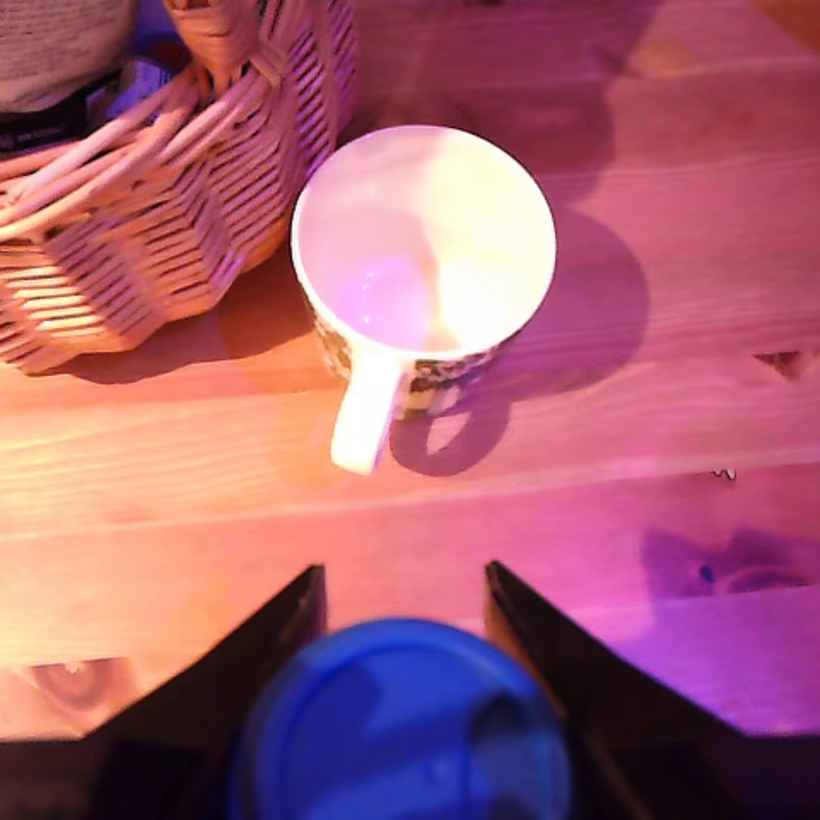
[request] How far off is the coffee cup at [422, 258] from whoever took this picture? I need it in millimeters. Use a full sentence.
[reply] The coffee cup at [422, 258] lies at roughly 312 millimeters from the camera.
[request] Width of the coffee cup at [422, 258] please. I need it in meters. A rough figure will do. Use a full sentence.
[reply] Edge to edge, the coffee cup at [422, 258] spans 0.08 meters.
